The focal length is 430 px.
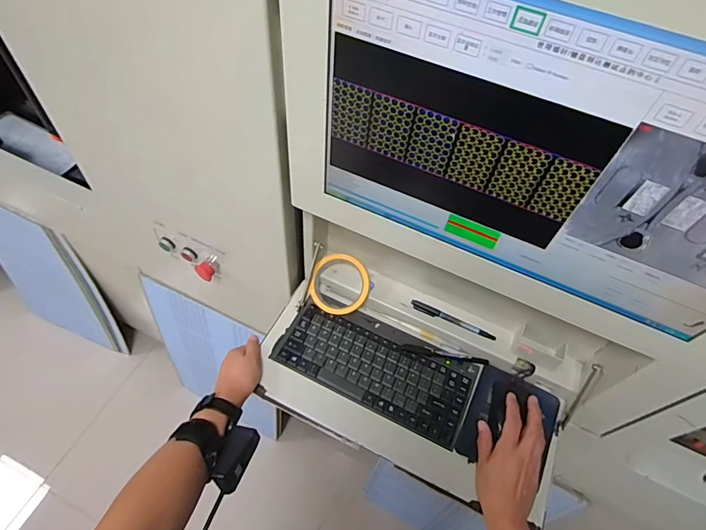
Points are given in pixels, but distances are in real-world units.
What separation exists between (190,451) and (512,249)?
1.331 ft

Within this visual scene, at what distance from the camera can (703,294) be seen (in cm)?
38.1

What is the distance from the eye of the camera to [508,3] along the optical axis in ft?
0.931

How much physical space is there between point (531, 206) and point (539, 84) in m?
0.117

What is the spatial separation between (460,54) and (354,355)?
1.510 ft

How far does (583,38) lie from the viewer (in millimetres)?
280

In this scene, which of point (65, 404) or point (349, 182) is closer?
point (349, 182)

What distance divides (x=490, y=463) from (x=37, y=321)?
1.654 meters

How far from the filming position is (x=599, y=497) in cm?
144.3

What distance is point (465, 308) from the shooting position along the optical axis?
0.688 m

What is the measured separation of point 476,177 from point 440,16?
0.464 feet

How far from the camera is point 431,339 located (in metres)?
0.681

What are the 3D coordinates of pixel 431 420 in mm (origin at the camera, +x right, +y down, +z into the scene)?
(113, 223, 614)

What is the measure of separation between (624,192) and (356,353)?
1.414 feet

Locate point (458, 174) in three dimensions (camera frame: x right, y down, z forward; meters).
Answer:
(0.099, -0.085, 0.404)

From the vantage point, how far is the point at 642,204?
346 millimetres

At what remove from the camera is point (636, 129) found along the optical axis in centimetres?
30.6

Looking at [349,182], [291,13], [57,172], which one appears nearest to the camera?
[291,13]

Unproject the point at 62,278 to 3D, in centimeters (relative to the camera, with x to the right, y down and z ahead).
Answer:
(-102.1, 4.7, 150.6)

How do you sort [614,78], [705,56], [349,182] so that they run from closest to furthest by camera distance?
[705,56] → [614,78] → [349,182]

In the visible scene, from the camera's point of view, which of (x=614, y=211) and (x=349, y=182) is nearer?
(x=614, y=211)

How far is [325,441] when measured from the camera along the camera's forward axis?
134.8 centimetres
